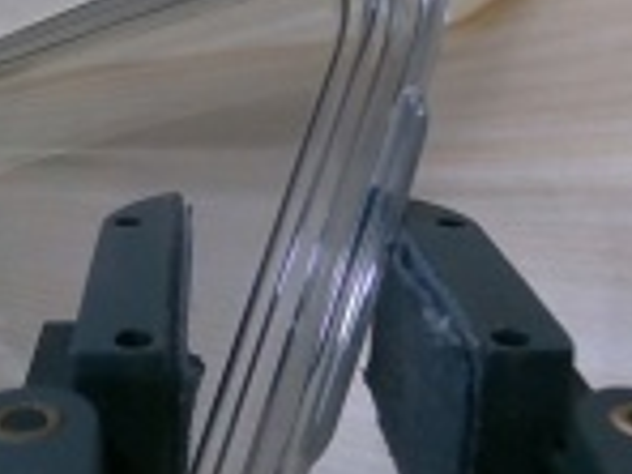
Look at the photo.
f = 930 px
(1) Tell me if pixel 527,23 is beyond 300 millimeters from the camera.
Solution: no
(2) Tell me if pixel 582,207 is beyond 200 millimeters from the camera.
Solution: no
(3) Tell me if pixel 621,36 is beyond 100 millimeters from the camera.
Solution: yes
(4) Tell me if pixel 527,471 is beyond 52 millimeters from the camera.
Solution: yes
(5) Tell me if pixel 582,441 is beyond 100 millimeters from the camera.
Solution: no
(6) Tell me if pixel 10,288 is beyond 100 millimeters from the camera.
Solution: yes
